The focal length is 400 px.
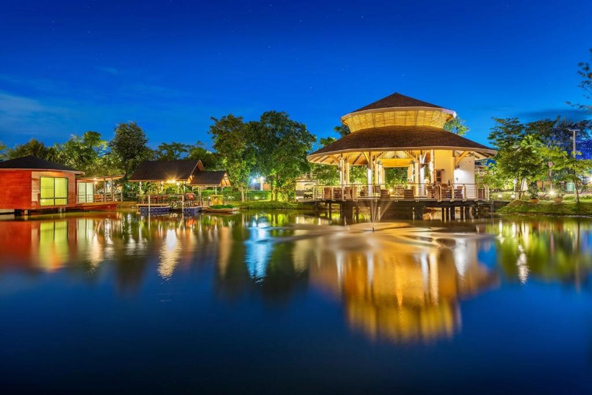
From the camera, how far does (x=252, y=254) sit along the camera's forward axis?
1187 centimetres

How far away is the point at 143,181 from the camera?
45344 mm

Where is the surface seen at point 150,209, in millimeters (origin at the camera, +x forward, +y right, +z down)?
(32438, -11787, 984)

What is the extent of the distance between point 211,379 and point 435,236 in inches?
524

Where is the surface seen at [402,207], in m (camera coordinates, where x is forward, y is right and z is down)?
(25.94, 6.88, 0.67)

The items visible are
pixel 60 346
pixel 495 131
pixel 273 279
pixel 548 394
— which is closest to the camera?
pixel 548 394

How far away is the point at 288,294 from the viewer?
24.1ft

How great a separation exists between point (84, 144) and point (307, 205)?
3209 cm

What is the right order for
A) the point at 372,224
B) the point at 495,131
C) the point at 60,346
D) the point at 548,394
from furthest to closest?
the point at 495,131, the point at 372,224, the point at 60,346, the point at 548,394

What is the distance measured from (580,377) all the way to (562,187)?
162ft

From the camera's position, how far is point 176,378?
4223 millimetres

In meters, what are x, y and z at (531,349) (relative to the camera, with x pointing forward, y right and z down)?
(4.86, 2.86, 1.84)

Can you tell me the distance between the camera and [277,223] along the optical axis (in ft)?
74.3

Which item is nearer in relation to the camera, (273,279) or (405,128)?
(273,279)

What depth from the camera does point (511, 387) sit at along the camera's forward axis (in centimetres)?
401

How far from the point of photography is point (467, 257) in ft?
36.3

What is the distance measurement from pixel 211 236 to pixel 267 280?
8661 millimetres

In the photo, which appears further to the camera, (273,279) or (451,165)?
(451,165)

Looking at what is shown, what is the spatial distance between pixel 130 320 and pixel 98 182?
46.0 metres

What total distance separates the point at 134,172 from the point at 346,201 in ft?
90.8

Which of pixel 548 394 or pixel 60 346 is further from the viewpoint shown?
pixel 60 346

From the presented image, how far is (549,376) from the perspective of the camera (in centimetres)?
422

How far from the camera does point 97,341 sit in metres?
5.20
